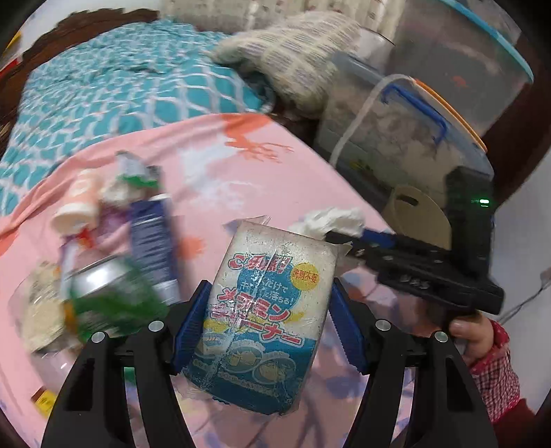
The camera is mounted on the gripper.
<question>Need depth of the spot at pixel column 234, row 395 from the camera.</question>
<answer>2.9 inches</answer>
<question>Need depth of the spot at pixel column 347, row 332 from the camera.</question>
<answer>3.0 inches</answer>
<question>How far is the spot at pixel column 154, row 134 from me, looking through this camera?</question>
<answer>13.4 inches</answer>
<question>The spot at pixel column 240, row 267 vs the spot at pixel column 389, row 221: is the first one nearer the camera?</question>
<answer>yes</answer>
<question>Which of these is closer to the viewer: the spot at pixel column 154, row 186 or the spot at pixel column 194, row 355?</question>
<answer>the spot at pixel column 194, row 355</answer>
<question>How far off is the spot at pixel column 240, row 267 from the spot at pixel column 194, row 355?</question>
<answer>2.0 inches</answer>
